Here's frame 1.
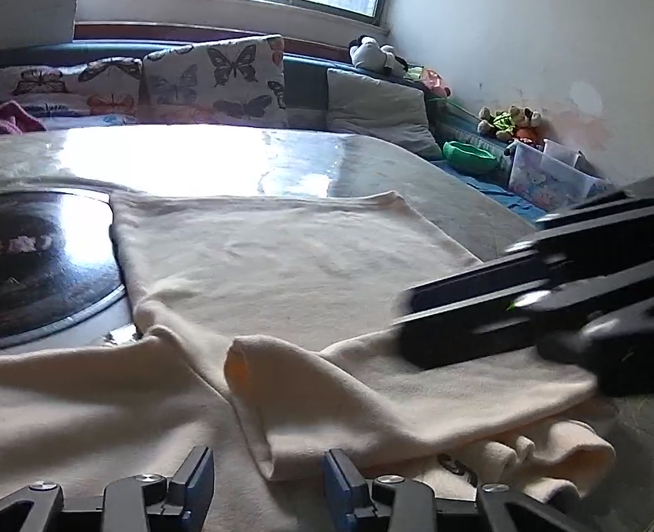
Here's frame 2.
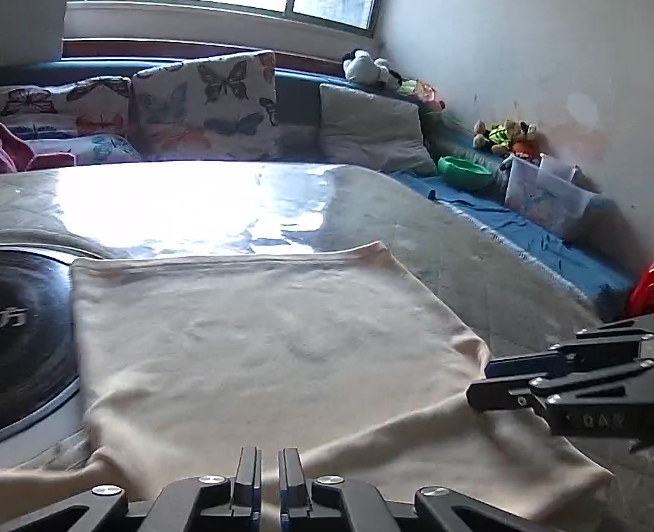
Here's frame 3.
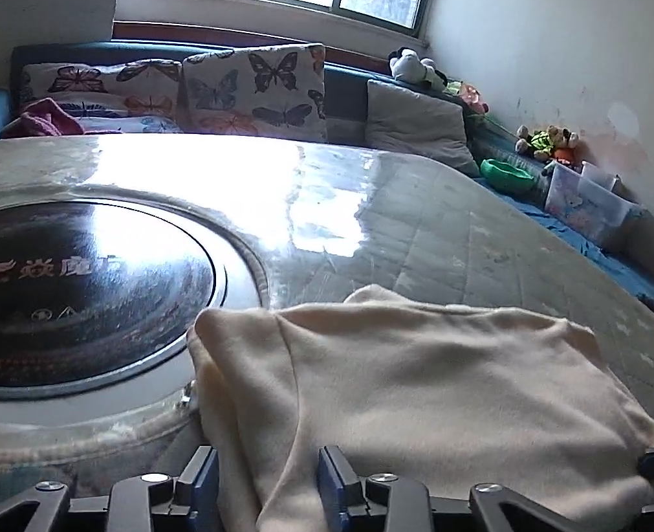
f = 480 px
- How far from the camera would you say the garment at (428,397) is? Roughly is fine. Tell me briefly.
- 0.2 m from the camera.
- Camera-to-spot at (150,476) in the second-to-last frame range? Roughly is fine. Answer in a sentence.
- That's 0.2 m.
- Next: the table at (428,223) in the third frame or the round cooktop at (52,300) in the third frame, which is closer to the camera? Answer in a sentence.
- It's the round cooktop.
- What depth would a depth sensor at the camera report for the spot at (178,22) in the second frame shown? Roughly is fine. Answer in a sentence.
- I'd estimate 2.3 m.
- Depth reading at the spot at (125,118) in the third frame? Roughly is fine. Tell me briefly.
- Roughly 1.5 m.
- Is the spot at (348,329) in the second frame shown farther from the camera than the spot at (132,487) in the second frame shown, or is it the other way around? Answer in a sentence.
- The farther one is the spot at (348,329) in the second frame shown.
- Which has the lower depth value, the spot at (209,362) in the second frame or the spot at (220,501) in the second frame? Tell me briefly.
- the spot at (220,501) in the second frame
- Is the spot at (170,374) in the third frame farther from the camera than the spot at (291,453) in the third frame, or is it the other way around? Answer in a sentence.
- The spot at (170,374) in the third frame sits farther back.
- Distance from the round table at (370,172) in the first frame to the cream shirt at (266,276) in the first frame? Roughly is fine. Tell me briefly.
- About 0.3 m apart.
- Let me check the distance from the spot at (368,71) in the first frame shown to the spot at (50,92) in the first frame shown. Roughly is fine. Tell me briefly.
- Looks like 1.6 m.
